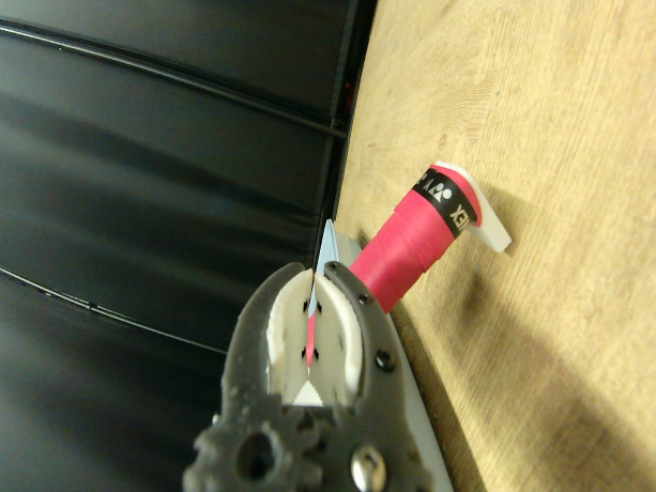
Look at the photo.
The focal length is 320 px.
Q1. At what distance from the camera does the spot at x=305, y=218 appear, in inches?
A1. 30.7 inches

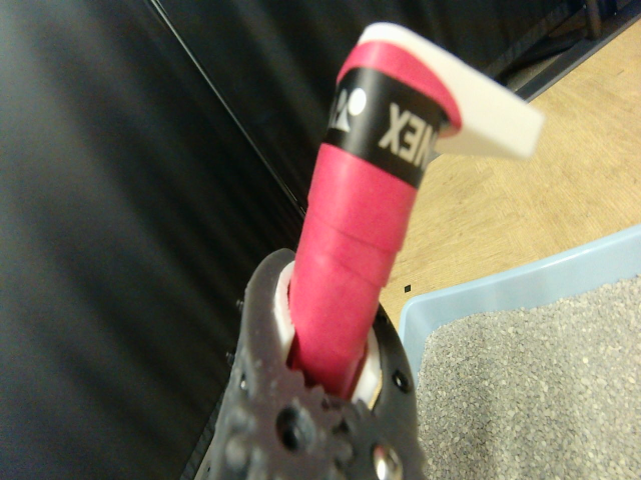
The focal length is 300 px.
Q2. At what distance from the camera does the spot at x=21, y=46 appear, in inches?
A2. 15.0 inches

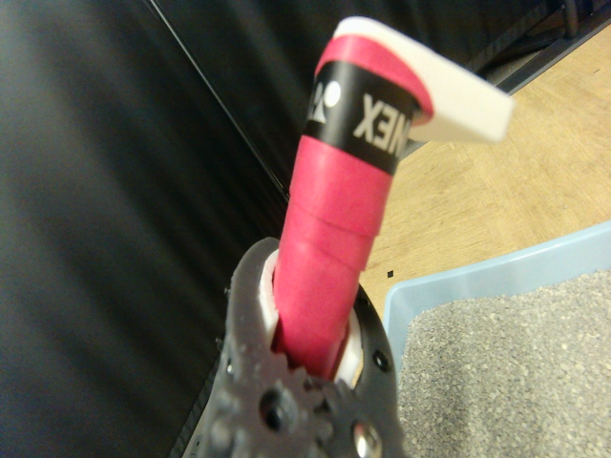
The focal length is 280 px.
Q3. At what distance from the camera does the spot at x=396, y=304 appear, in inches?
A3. 10.7 inches

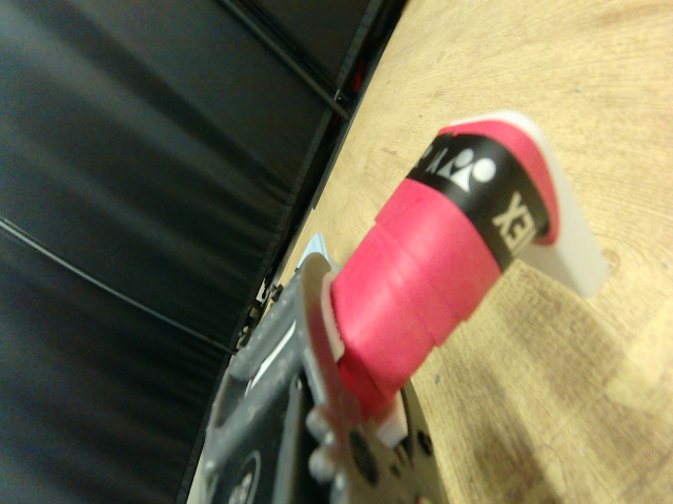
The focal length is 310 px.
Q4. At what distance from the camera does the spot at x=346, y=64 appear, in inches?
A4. 24.2 inches

